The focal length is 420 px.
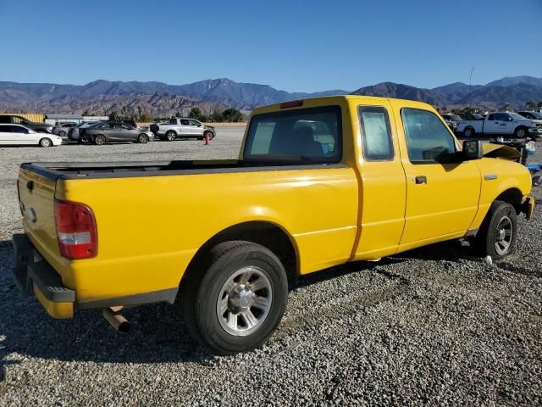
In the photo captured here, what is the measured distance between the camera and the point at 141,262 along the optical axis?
8.57ft

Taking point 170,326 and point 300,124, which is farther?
point 300,124

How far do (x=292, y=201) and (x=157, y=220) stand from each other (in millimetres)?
1060

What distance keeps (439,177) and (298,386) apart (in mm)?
2571

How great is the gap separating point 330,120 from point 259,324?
1.97 metres

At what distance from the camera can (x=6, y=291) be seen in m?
4.19

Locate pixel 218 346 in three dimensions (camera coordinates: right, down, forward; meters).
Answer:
(-0.37, 1.00, 2.94)

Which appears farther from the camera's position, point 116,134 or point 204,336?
point 116,134

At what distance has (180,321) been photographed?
3.64 m

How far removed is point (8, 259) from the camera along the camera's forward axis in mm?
5055

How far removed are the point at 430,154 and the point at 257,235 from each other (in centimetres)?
213

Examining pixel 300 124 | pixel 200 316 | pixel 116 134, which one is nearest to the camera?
pixel 200 316

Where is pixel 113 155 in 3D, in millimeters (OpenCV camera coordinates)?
(-7041, -2133, 18750)

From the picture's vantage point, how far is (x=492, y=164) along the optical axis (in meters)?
4.92

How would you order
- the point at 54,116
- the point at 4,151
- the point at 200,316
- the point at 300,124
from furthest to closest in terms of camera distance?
the point at 54,116 > the point at 4,151 > the point at 300,124 > the point at 200,316

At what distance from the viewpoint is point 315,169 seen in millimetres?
3395

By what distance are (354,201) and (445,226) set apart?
145 centimetres

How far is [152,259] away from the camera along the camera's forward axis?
8.66ft

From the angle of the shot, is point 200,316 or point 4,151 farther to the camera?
point 4,151

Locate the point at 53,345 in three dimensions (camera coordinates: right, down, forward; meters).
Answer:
(-1.65, 1.08, 3.20)

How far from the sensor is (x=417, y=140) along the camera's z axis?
4262mm

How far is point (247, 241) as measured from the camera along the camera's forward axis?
328 centimetres

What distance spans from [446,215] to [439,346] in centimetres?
160
